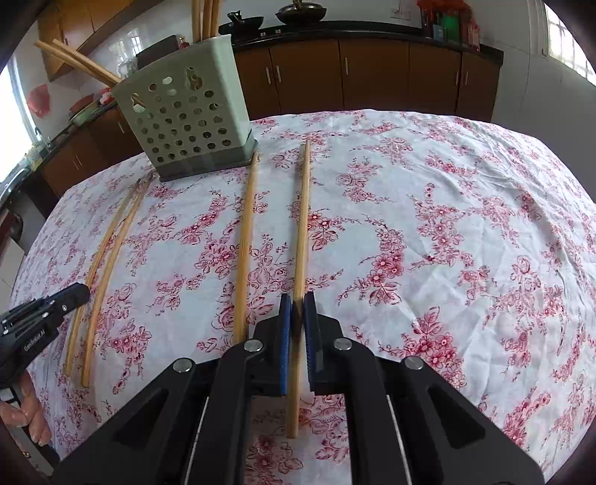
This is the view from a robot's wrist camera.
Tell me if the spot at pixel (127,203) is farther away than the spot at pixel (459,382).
yes
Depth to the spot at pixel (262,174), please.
223 mm
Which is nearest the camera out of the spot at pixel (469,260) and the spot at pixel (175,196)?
the spot at pixel (469,260)
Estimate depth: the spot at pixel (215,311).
136 mm
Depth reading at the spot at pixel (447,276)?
127 mm
